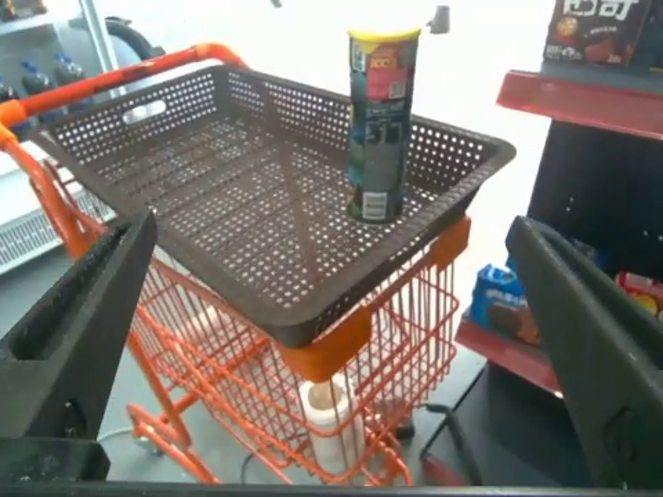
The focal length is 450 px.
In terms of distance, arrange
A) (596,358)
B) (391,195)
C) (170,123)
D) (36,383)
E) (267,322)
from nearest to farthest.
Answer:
(36,383), (596,358), (267,322), (391,195), (170,123)

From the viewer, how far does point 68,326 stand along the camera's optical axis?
8.6cm

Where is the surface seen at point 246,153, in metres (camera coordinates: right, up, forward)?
(-0.124, 0.137, 0.650)

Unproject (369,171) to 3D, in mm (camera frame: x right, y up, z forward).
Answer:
(38, 80, 480)

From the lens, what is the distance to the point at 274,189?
0.58 meters

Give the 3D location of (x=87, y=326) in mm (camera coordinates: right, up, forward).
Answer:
(-47, -15, 83)

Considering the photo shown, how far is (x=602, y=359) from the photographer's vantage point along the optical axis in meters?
0.09

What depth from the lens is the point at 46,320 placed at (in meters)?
0.08

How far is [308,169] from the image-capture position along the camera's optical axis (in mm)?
612

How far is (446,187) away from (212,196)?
0.29 m

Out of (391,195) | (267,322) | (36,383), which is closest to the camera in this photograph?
(36,383)

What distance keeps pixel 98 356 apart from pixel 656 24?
59.9 centimetres

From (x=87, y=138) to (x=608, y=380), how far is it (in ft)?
2.32

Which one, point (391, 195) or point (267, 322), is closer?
point (267, 322)

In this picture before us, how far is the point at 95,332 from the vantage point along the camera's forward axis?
8.7 centimetres

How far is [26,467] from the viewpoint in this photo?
2.36 inches

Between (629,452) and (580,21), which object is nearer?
(629,452)

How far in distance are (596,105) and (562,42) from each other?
0.12 meters

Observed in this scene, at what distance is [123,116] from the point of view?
2.165 feet

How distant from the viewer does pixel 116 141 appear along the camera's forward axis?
0.66 meters

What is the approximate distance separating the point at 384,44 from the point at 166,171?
37.2 cm

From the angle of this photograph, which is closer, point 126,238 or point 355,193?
point 126,238

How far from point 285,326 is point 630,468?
0.28 meters
